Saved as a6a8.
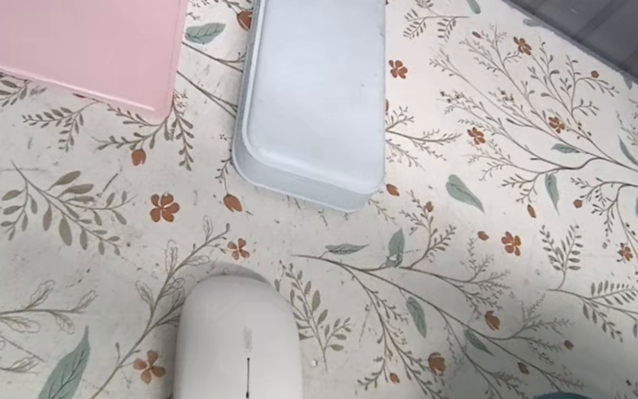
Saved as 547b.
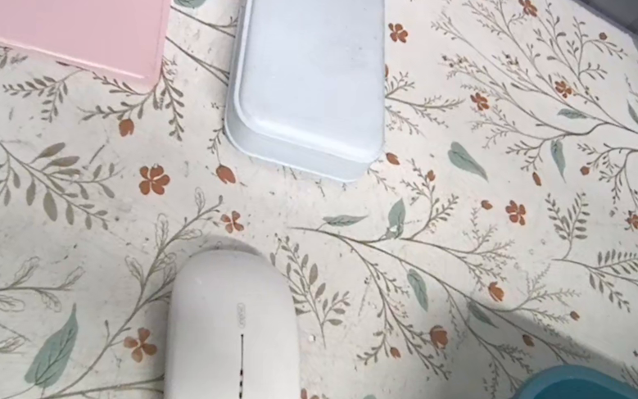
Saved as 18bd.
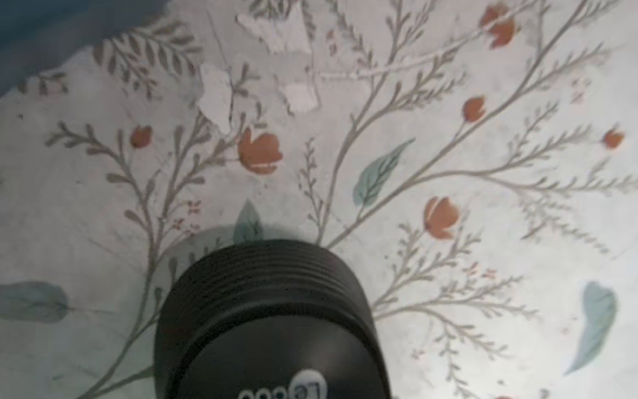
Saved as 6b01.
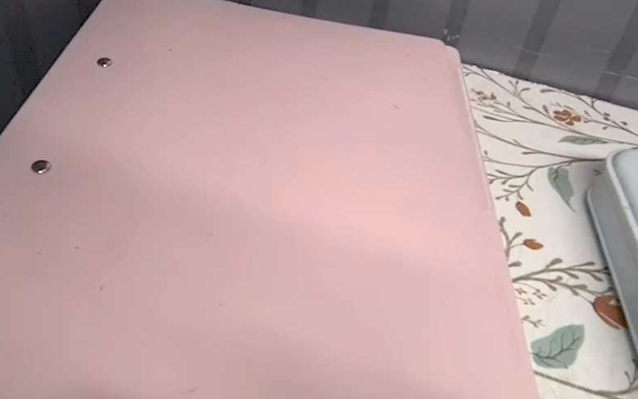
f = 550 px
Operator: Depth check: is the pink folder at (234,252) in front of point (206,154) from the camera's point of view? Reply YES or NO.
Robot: YES.
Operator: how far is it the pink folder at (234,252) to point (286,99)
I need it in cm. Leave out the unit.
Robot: 11.3
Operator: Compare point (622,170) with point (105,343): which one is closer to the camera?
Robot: point (105,343)
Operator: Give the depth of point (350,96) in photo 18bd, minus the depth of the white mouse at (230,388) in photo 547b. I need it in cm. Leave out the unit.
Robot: -6.2
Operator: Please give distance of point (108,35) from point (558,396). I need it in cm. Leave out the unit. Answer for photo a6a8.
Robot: 29.6
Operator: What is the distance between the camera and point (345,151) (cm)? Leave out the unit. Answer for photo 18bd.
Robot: 16.0
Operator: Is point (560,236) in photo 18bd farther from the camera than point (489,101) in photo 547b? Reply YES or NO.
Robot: NO.
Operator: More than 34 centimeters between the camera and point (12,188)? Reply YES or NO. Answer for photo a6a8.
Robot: NO.
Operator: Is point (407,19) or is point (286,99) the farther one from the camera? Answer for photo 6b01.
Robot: point (407,19)
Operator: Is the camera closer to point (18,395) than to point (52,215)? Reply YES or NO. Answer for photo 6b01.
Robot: YES.
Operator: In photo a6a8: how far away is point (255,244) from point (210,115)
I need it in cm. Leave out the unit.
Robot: 8.1
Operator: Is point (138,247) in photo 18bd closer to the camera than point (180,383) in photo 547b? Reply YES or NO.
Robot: YES.
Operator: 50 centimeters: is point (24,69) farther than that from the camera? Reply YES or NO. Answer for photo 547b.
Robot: NO.
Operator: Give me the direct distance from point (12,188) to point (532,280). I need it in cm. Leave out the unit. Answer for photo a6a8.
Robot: 32.1
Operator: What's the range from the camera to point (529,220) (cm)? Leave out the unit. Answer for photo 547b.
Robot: 37.7
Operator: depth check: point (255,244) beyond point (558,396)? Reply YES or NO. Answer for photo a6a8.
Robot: YES.
